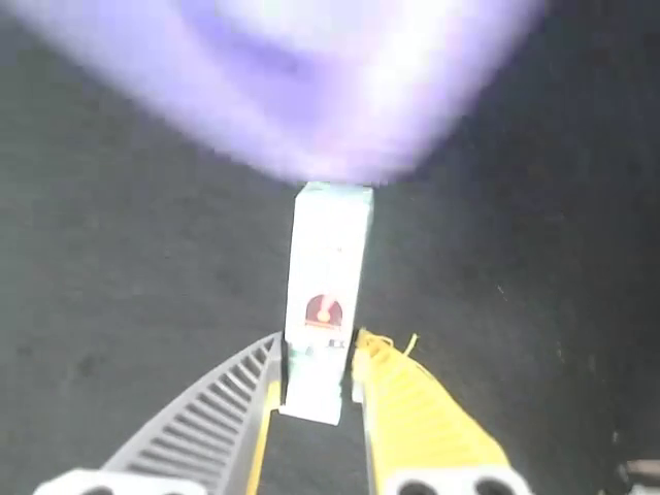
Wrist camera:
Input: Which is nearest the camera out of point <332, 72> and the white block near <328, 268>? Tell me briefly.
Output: The white block near <328, 268>, I think.
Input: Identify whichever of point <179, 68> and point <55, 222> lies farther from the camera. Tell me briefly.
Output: The more distant is point <55, 222>.
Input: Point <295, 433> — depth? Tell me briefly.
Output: Around 9.1 inches.
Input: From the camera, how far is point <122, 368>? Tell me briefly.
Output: The camera is 9.7 inches from point <122, 368>.
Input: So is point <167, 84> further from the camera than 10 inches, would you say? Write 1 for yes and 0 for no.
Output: 0
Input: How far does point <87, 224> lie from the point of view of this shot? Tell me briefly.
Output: 9.2 inches.
